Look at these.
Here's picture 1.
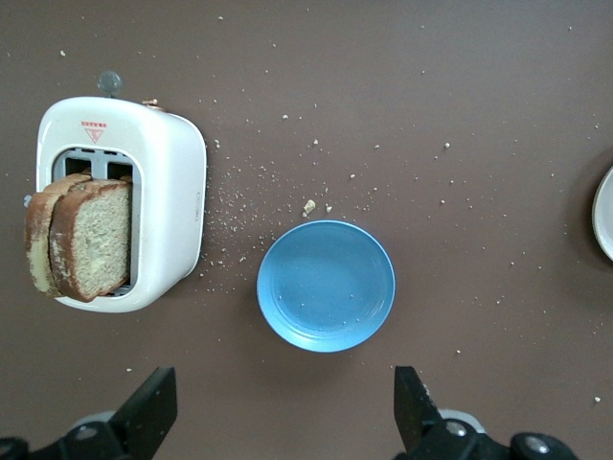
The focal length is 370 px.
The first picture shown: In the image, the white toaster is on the left.
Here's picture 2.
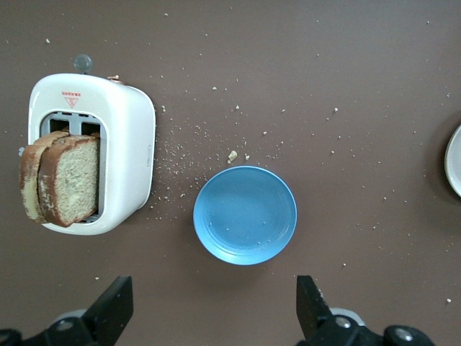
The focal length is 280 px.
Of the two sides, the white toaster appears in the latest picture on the left.
